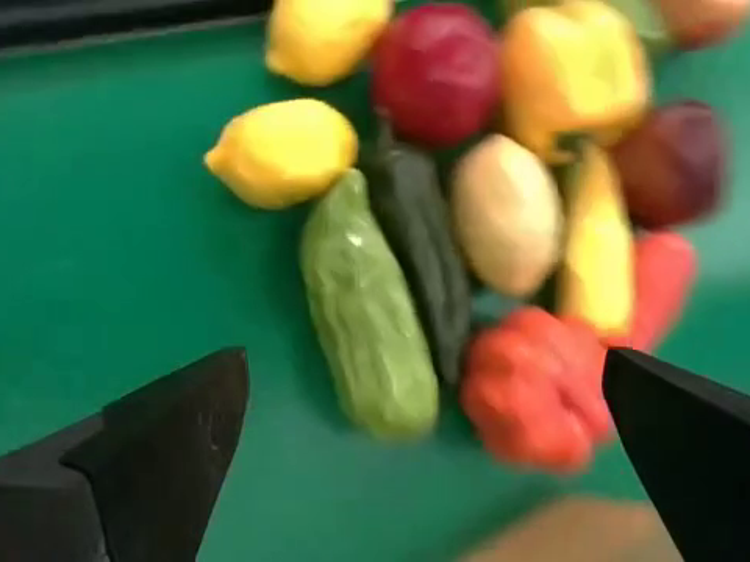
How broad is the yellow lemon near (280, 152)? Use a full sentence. To fit around the yellow lemon near (280, 152), the fingers should spread 6.0 cm.
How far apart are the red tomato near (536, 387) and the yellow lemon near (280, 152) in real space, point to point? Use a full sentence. As the crow flies, the red tomato near (536, 387) to the yellow lemon near (280, 152) is 16.0 cm.
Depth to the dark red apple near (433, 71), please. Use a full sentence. The z-distance from the camera to the dark red apple near (433, 71) is 24.0 cm.
